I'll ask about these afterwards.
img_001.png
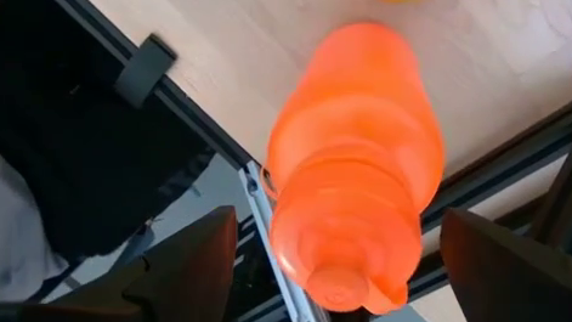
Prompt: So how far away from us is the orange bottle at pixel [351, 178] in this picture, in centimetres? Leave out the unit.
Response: 11.4

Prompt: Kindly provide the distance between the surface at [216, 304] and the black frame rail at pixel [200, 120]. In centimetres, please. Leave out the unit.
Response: 23.5

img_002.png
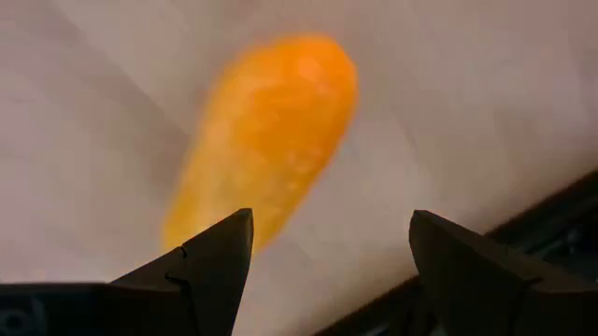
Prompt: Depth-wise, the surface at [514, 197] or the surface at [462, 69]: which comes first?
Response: surface at [462, 69]

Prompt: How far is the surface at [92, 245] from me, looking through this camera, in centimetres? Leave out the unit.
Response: 16.1

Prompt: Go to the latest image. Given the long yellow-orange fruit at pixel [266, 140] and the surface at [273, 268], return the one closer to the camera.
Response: long yellow-orange fruit at pixel [266, 140]

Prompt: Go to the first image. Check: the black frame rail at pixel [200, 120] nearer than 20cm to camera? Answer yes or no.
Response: No

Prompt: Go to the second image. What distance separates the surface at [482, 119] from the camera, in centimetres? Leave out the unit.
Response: 15.8

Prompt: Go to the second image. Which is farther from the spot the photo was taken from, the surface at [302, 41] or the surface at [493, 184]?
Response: surface at [493, 184]

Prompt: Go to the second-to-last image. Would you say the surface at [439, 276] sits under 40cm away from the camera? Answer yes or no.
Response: Yes

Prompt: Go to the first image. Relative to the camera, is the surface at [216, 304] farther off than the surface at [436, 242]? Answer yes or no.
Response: No

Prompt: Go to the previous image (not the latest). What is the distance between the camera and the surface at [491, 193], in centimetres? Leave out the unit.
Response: 26.4

